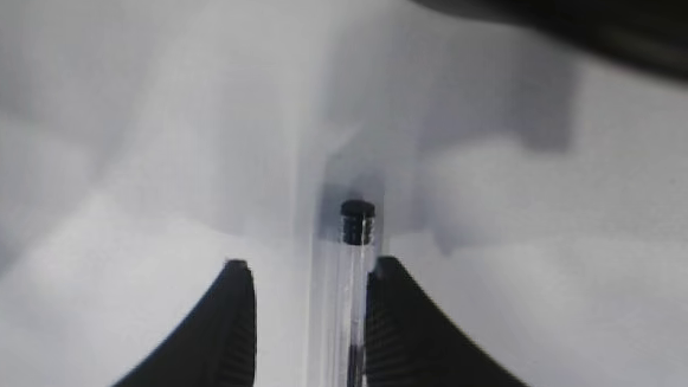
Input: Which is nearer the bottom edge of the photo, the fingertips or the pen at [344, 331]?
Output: the pen at [344, 331]
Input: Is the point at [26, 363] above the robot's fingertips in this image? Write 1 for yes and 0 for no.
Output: 0
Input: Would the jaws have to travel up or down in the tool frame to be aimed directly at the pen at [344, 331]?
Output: down
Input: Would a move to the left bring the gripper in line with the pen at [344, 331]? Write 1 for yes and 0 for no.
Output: 0
